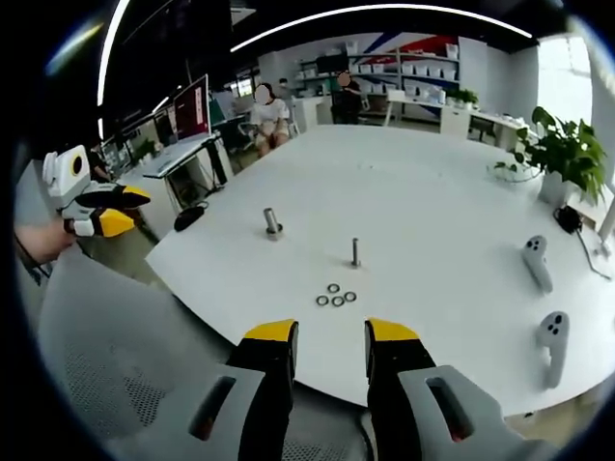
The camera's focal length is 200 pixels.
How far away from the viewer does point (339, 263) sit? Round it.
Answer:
about 34 cm
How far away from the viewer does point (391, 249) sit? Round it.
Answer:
about 34 cm
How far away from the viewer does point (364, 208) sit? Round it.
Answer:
about 45 cm
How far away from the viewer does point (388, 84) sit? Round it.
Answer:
about 385 cm
